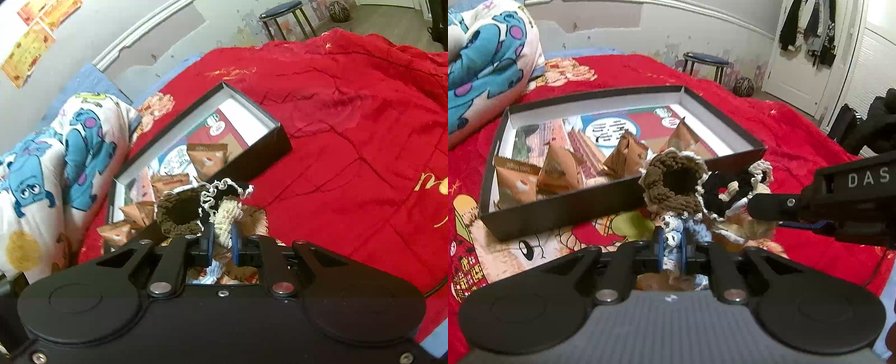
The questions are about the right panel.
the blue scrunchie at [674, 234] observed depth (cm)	13.6
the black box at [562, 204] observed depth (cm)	16.1
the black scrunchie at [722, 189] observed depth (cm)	17.3
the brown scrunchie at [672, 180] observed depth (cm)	17.2
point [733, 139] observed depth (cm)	30.9
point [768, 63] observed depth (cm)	240.4
